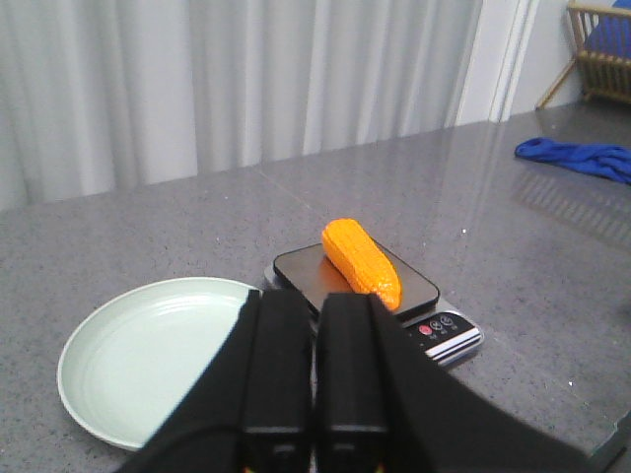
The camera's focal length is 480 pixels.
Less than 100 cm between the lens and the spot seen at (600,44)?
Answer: No
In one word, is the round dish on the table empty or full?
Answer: Empty
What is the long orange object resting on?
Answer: It is resting on the dark, flat platform of a kitchen scale.
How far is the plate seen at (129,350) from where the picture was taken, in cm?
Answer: 43.3 cm
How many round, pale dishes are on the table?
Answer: Just one
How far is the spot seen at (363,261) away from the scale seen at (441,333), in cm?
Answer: 9.9 cm
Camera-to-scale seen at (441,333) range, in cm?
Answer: 45.8 cm
